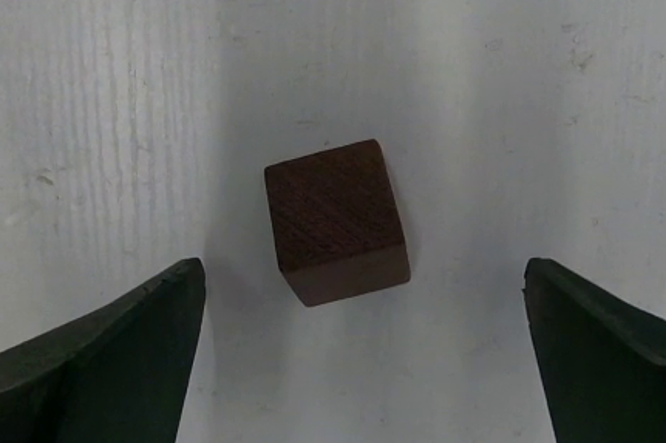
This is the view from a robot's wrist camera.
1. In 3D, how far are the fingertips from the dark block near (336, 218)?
0.014 meters.
